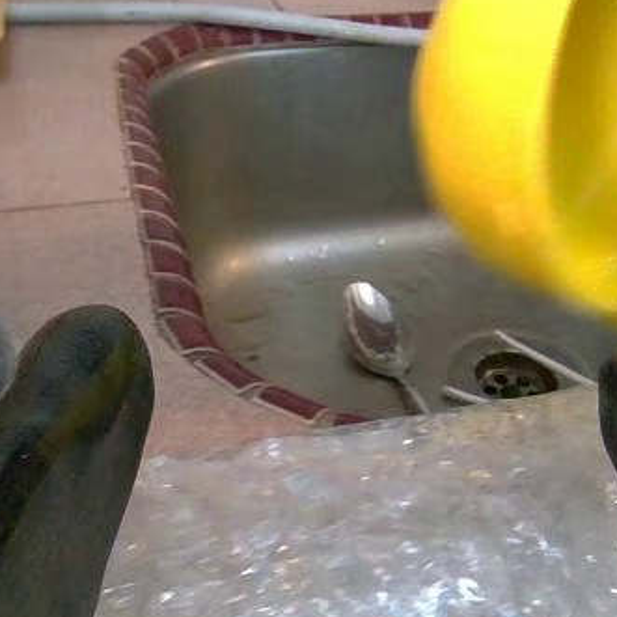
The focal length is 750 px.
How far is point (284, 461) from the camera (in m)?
0.128
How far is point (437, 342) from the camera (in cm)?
45.9
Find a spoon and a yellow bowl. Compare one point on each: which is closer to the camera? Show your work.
Spoon: at (371, 327), depth: about 43.3 cm
Yellow bowl: at (586, 114), depth: about 20.5 cm
Comparison: 20.5 < 43.3
Answer: yellow bowl
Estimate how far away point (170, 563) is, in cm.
11.1
